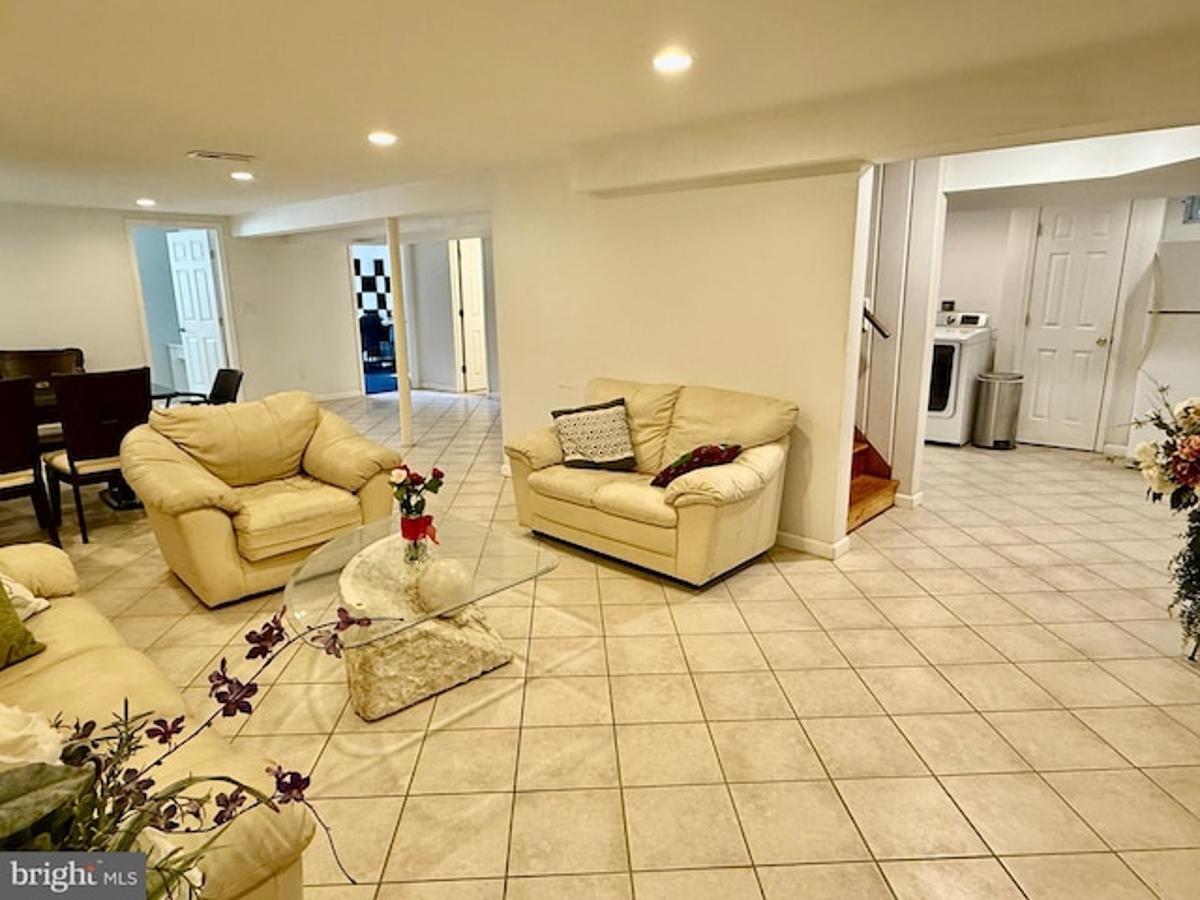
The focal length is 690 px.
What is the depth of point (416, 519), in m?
2.479
